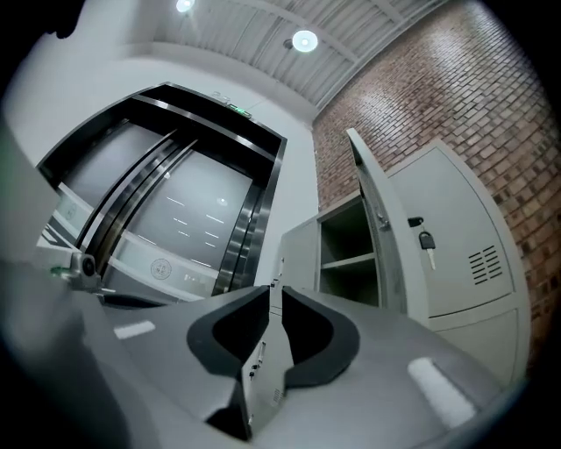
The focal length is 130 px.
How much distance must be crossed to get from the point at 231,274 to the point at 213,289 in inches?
6.31

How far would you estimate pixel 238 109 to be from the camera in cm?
135.4

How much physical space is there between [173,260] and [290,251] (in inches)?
28.83

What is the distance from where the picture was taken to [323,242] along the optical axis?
1.933 ft

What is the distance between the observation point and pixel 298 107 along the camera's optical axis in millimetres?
2756

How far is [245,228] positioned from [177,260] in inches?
21.48

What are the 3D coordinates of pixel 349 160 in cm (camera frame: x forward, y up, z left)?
(122.7, 64.6, -72.8)

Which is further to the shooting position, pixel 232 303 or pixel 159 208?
pixel 159 208

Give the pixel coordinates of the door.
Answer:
[398,237]

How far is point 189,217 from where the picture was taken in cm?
85.1

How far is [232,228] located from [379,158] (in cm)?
134.0

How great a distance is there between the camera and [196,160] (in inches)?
41.60

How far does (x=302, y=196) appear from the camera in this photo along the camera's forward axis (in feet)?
4.245

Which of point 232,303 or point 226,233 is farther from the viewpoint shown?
point 226,233

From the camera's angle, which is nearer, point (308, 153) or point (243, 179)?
point (243, 179)

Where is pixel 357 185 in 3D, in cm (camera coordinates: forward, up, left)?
(102.3, 31.7, -66.3)

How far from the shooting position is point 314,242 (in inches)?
23.05

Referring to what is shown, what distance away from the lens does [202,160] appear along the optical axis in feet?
3.577
